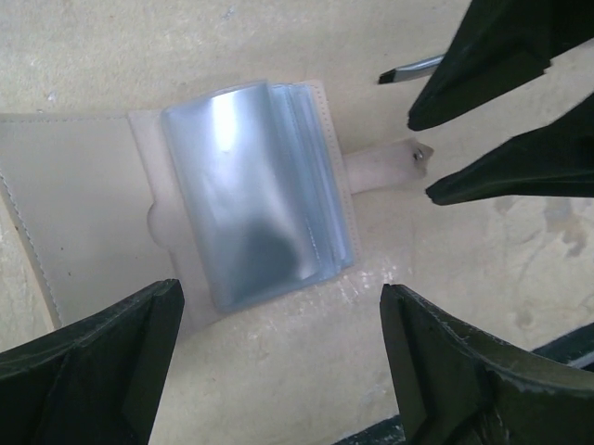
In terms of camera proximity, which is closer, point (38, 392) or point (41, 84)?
point (38, 392)

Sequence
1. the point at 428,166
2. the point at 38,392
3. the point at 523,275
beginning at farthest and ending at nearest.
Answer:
the point at 523,275 > the point at 428,166 > the point at 38,392

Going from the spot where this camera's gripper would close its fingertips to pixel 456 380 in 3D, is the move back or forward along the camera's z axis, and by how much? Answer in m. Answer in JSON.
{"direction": "back", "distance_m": 0.069}

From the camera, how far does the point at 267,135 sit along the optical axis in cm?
17.9

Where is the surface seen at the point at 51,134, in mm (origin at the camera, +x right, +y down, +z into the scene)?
(-109, -39, 176)

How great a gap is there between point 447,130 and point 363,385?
0.16 metres

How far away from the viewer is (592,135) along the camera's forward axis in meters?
0.09

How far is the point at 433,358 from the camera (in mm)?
92

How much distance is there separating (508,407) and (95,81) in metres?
0.20

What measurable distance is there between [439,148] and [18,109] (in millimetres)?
213

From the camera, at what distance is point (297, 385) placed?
21.7 centimetres

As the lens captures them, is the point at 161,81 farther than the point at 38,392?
Yes

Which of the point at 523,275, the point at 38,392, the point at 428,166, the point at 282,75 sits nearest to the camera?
the point at 38,392

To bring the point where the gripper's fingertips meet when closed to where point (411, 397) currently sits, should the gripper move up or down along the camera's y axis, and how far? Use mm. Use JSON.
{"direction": "down", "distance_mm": 23}

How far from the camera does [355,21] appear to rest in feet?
0.70

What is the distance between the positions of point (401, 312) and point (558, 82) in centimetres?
22.6

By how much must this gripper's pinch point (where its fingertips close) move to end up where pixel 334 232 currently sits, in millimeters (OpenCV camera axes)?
(25, -21, 54)

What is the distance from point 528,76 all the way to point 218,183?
13.2 centimetres

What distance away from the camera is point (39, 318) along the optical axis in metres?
0.18

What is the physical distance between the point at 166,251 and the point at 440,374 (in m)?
0.14

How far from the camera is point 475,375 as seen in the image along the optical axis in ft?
0.23

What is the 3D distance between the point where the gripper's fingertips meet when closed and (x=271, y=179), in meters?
0.06

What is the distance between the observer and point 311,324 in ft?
0.71

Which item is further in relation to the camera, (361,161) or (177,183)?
(361,161)

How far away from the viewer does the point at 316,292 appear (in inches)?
8.56

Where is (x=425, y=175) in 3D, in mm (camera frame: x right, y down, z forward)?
(75, -27, 231)

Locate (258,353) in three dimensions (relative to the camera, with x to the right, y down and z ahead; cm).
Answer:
(-2.0, 6.9, 21.0)
